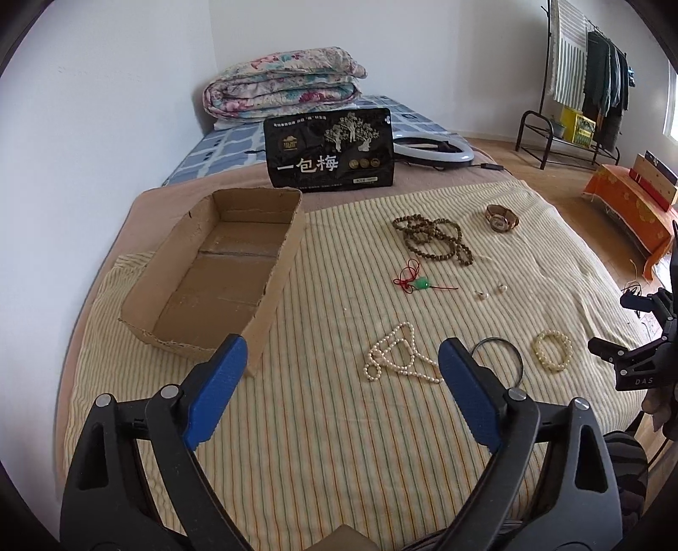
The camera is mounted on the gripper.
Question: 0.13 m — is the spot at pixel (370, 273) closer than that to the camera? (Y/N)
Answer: N

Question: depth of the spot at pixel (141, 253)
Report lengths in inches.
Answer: about 14.8 in

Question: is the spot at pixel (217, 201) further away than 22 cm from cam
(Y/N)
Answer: Y

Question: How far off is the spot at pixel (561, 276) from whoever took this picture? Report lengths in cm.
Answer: about 30.2 cm

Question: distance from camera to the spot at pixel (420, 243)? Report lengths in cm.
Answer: about 36.1 cm

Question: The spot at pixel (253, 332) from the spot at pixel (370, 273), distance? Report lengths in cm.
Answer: about 16.7 cm

